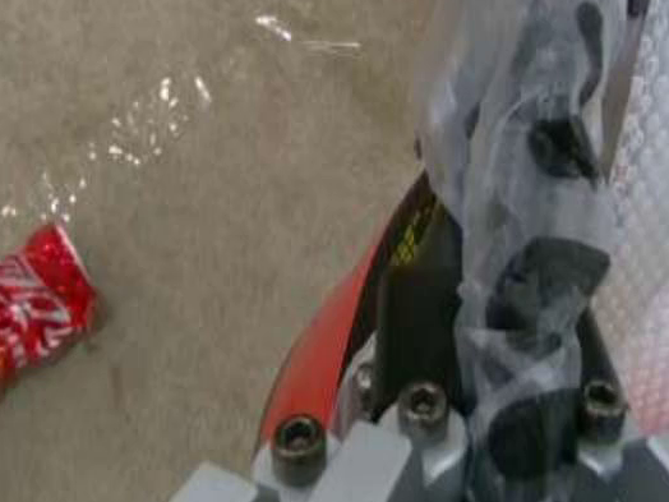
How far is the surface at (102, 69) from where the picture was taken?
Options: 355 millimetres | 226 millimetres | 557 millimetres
557 millimetres
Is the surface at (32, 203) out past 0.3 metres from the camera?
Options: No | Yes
Yes
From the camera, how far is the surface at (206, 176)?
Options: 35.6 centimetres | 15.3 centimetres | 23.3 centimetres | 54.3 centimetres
54.3 centimetres
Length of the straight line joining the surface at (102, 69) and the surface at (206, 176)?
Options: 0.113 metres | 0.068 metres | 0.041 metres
0.113 metres
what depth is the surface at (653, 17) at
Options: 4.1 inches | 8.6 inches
4.1 inches
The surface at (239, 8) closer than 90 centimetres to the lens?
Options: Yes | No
Yes
